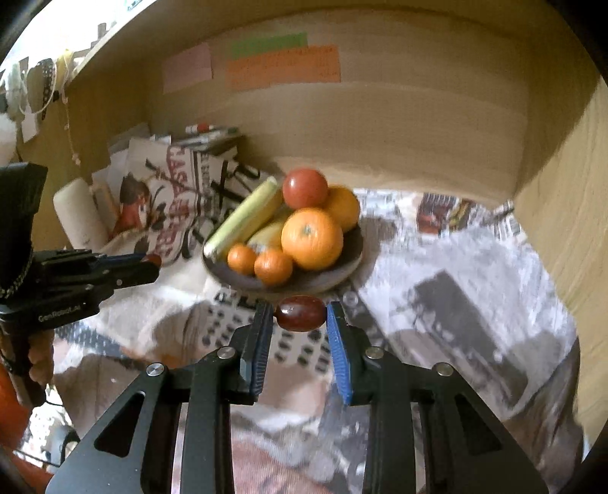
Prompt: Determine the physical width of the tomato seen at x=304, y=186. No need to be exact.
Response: About 2 inches across.

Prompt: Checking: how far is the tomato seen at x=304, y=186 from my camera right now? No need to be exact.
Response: 9 inches, roughly.

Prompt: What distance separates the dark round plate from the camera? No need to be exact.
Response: Looks like 9 inches.

